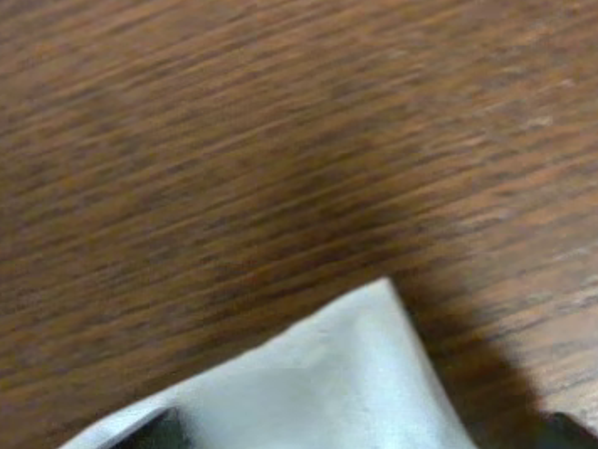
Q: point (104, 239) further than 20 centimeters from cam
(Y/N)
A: N
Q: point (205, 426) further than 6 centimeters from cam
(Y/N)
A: Y
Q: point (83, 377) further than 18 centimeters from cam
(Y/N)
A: N
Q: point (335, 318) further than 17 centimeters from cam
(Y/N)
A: N
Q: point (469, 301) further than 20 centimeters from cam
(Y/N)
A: N
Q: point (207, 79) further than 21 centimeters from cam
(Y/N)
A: N
